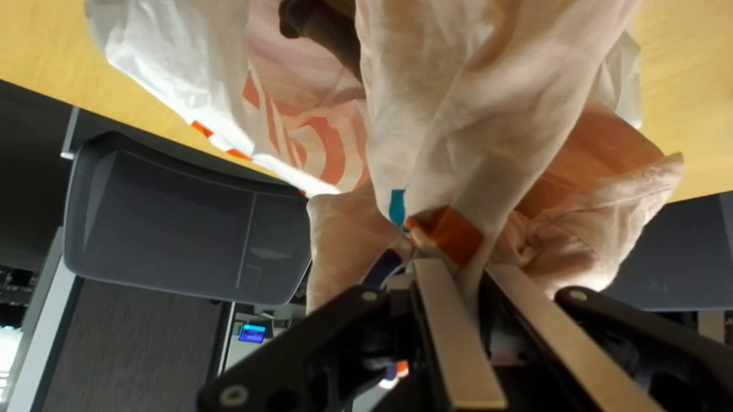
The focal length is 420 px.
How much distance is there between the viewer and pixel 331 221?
18.8cm

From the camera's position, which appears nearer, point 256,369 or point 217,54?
point 256,369

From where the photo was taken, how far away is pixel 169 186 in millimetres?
915

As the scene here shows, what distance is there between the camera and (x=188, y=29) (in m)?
0.209

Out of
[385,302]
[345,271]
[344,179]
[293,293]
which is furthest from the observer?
[293,293]

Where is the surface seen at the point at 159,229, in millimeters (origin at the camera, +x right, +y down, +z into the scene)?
(-439, 43, 884)

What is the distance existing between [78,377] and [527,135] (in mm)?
3153

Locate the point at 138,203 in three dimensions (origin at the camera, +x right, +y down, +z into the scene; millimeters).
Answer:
(-472, -11, 862)

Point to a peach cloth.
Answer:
(458, 115)

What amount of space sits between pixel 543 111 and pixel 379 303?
0.236 ft

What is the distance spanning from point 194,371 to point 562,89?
3.215 metres

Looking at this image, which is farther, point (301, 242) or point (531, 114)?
point (301, 242)

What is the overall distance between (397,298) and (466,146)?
0.166 ft

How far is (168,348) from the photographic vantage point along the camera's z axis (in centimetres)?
281.5

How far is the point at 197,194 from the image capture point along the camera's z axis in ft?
3.113

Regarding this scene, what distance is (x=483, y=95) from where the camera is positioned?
4.81 inches

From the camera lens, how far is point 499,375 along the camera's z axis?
0.272 ft

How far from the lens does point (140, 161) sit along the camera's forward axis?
87.7cm
